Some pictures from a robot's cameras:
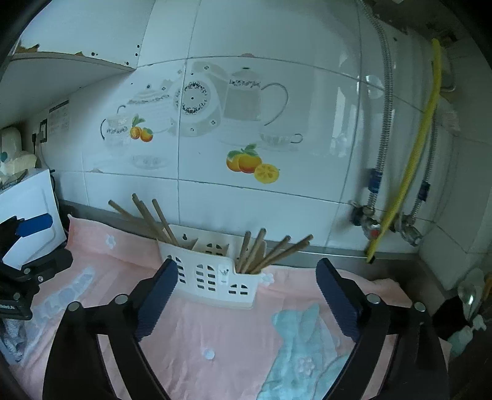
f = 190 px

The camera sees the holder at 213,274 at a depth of 31.7 centimetres.
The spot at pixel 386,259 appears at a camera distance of 36.7 centimetres.
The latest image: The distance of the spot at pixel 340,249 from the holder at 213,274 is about 28.9 centimetres.
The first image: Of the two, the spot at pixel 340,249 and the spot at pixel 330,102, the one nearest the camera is the spot at pixel 330,102.
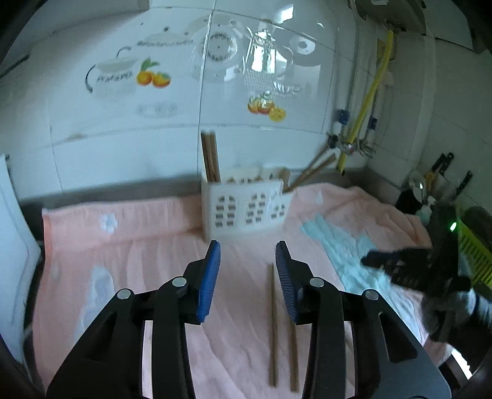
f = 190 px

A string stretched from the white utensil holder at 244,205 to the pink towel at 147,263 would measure 22.0 centimetres.
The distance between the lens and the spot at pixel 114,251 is 31.3 centimetres.
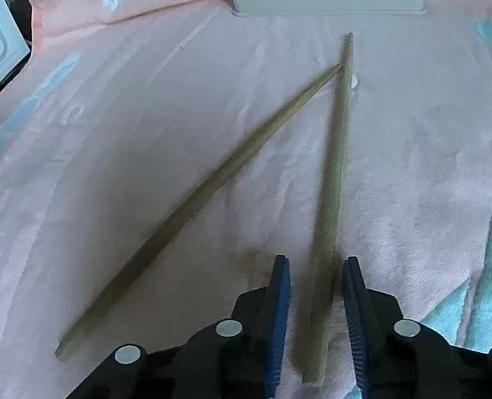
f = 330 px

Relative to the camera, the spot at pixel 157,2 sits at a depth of 36.6 centimetres.
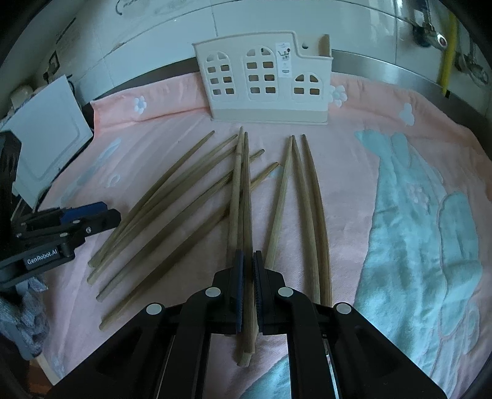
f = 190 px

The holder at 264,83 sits 21.9 centimetres from the camera.
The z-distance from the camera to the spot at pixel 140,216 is 17.8 centimetres.
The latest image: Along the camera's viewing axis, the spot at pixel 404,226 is 12.8 centimetres out.
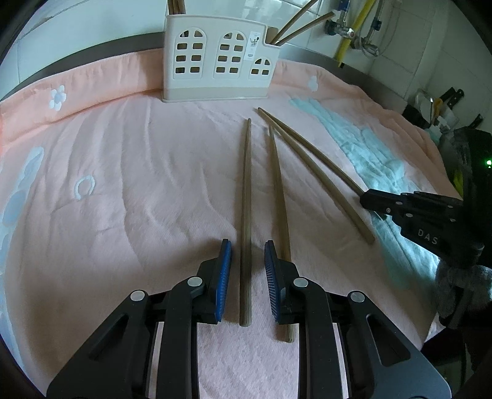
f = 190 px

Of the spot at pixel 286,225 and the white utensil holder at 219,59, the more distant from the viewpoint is the white utensil holder at 219,59.
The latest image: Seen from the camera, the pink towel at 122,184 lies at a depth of 14.0 centimetres.
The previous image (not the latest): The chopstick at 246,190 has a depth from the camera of 17.6 centimetres.
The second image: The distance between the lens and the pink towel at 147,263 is 30.9 centimetres.
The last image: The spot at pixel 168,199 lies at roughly 14.2 centimetres from the camera.
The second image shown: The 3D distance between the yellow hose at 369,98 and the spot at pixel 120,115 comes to 61.7 centimetres.
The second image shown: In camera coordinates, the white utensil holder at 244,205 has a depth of 35.9 centimetres.
